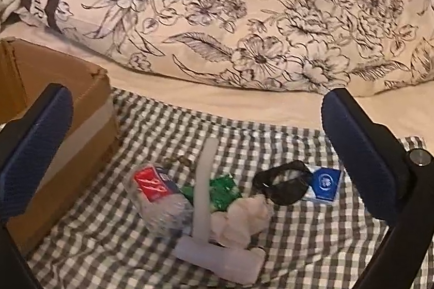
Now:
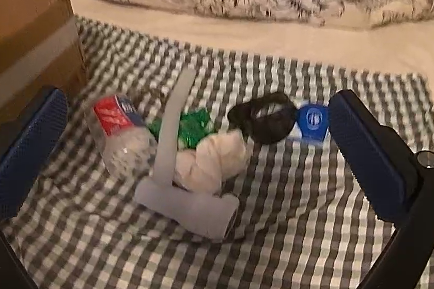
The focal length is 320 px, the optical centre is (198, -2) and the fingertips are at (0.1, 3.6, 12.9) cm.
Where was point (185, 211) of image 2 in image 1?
[220, 263]
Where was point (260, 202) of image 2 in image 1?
[281, 252]
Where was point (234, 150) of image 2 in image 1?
[258, 211]
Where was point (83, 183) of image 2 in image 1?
[124, 241]
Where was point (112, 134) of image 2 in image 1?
[154, 201]
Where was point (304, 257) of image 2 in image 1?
out of view
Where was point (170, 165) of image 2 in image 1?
[206, 225]
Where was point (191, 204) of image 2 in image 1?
[225, 257]
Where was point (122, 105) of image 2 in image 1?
[160, 175]
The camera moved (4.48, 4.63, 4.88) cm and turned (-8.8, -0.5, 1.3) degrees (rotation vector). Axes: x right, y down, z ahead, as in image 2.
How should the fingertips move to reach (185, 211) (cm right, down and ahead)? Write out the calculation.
In image 1: (220, 263)
Lens distortion: too large to triangulate
Depth: about 24.6 cm
Right of the camera: about -1.2 cm
Down from the camera: about 19.6 cm
Offset = (right, down, depth) - fingertips = (-1.2, 19.6, 24.6) - (0.1, 3.6, 12.9) = (-1.3, 16.0, 11.7) cm
Between the fingers? no
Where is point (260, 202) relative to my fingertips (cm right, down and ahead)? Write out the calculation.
In image 1: (281, 252)
Lens distortion: too large to triangulate
Depth: about 28.0 cm
Right of the camera: about 6.5 cm
Down from the camera: about 21.3 cm
Offset = (right, down, depth) - fingertips = (6.5, 21.3, 28.0) - (0.1, 3.6, 12.9) = (6.4, 17.7, 15.1) cm
Between the fingers? no
